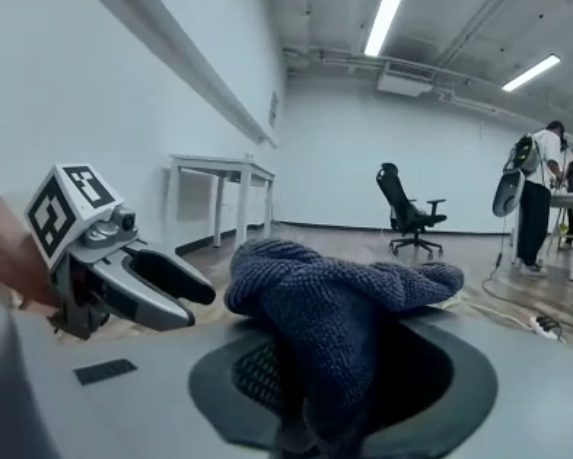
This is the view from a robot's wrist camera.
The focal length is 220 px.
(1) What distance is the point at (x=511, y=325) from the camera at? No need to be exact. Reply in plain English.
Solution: Its depth is about 27 in.
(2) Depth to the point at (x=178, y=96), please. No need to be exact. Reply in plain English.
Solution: About 55 in.
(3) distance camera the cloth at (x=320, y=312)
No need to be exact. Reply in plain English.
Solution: 3 in or so.
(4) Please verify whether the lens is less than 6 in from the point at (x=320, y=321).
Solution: yes
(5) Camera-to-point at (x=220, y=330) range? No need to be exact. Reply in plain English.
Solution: 3 in.
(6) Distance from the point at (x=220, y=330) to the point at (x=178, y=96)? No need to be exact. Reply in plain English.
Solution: About 71 in, straight-line.
